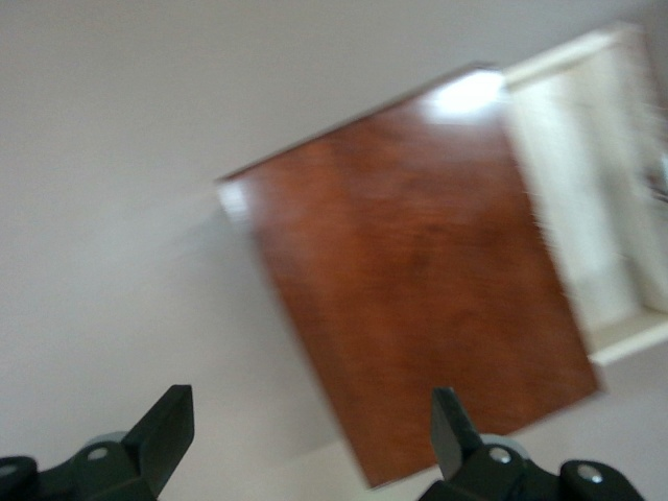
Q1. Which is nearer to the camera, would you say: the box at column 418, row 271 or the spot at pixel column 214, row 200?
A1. The box at column 418, row 271 is nearer.

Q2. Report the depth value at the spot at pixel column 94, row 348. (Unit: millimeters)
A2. I'd say 601 mm.

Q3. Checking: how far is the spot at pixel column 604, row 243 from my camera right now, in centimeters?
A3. I'd estimate 50.5 cm.

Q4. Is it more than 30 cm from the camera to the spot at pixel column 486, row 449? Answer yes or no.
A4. no

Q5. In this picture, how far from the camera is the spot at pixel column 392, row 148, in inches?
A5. Depth: 14.1 in.

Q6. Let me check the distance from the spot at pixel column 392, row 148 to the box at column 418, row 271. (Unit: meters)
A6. Roughly 0.114 m.

